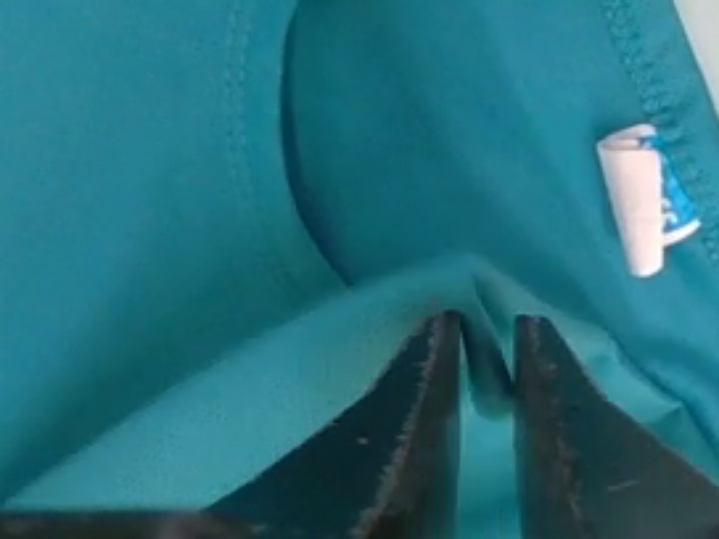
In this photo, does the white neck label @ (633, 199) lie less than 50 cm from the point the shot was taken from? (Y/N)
Y.
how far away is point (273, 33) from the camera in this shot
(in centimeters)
Approx. 20 cm.
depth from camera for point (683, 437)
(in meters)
Approx. 0.22 m.
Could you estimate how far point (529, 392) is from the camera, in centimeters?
Approx. 11 cm.
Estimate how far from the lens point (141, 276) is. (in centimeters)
Approx. 23 cm.
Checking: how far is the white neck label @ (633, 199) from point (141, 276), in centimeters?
Approx. 11 cm.
